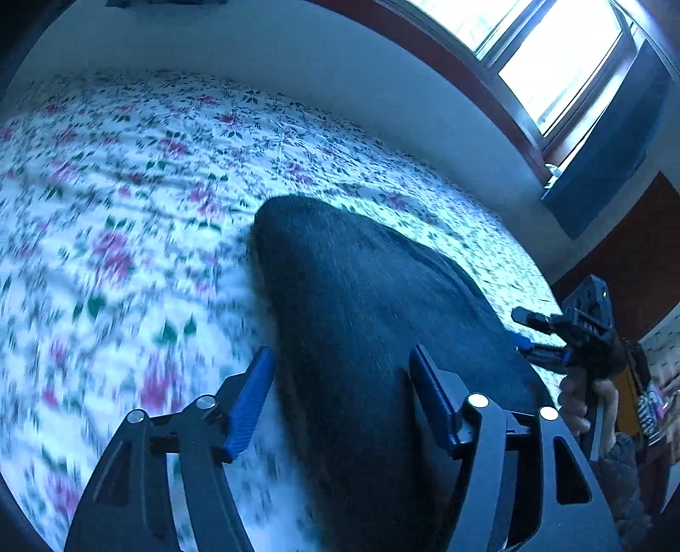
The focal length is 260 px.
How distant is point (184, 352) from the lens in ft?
0.398

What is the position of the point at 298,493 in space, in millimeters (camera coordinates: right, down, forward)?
(-21, 109, 101)

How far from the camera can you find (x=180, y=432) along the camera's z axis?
5.9 centimetres

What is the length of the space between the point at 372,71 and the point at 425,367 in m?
0.605

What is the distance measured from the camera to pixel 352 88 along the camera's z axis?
0.461m

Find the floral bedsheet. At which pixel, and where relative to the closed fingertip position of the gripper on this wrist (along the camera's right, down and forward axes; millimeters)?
(128, 191), offset (-173, -110, 21)

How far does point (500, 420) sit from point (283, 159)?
31.8 centimetres

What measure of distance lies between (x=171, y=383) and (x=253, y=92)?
1.596 ft

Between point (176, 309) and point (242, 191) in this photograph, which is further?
point (242, 191)

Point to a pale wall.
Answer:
(340, 72)

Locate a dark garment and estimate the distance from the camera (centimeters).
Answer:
(361, 306), 14.4 centimeters

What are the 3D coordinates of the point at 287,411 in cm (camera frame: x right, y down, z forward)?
(-2.9, 7.1, 13.1)

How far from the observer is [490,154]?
26.22 inches

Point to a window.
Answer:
(553,64)

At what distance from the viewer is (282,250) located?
16.2 centimetres

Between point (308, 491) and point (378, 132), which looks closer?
point (308, 491)

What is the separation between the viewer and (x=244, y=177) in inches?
9.30

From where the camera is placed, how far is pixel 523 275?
563 millimetres

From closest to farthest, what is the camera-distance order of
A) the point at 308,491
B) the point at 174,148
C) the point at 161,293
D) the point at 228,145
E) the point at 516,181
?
1. the point at 308,491
2. the point at 161,293
3. the point at 174,148
4. the point at 228,145
5. the point at 516,181

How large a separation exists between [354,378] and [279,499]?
0.077 metres

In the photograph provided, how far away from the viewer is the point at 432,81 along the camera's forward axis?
1.521 feet
